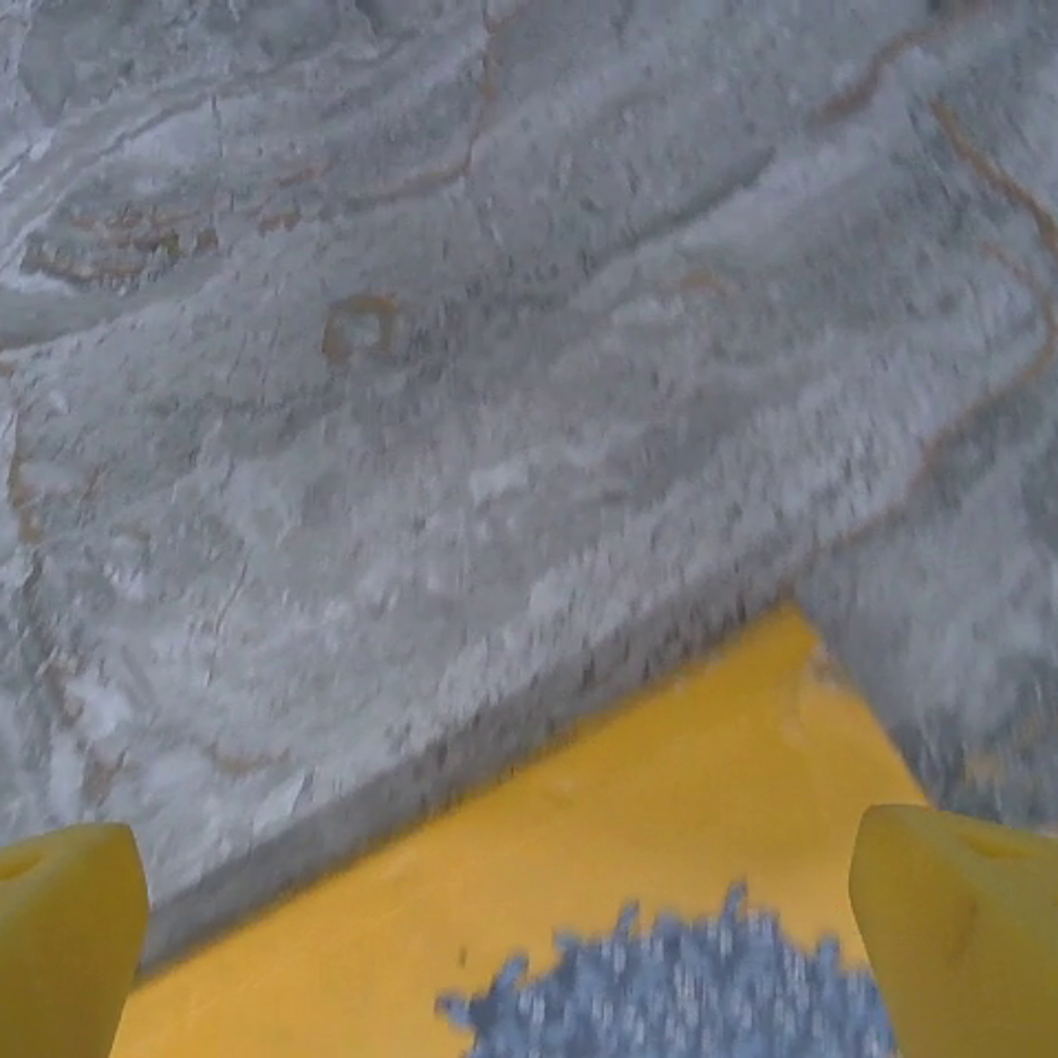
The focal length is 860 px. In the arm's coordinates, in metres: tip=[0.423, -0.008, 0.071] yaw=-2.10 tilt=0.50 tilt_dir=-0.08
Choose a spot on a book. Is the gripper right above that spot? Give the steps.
Book: at (657, 838)
Where the gripper would land: (560, 751)
Offset right in the picture ≈ 0.016 m
Offset up in the picture ≈ -0.013 m
Picture right, in the arm's axes = (cos(yaw), sin(yaw)) = (cos(-2.10), sin(-2.10)) = (-0.505, -0.863)
Picture up, in the arm's axes = (-sin(yaw), cos(yaw)) = (0.863, -0.505)
Move = offset right × picture right + offset up × picture up = 0.016 × (-0.505, -0.863) + (-0.013) × (0.863, -0.505) = (-0.019, -0.007) m
New position = tip + move = (0.423, -0.008) + (-0.019, -0.007) = (0.404, -0.015) m
Length of the move = √((-0.019)² + (-0.007)²) = 0.02025 m
Lined up (within 0.02 m)? 0.02025 ≥ 0.02, so no
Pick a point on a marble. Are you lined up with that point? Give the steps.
Marble: at (329, 329)
Where the gripper would land: (560, 751)
Offset right in the picture ≈ -0.041 m
Offset up in the picture ≈ 0.071 m
Picture right, in the arm's axes = (cos(yaw), sin(yaw)) = (cos(-2.10), sin(-2.10)) = (-0.505, -0.863)
Picture up, in the arm's axes = (-sin(yaw), cos(yaw)) = (0.863, -0.505)
Move = offset right × picture right + offset up × picture up = -0.041 × (-0.505, -0.863) + 0.071 × (0.863, -0.505) = (0.082, 0.000) m
New position = tip + move = (0.423, -0.008) + (0.082, 0.000) = (0.505, -0.008) m
Length of the move = √(0.082² + 0.000²) = 0.082 m
Lined up (within 0.02 m)? 0.082 ≥ 0.02, so no
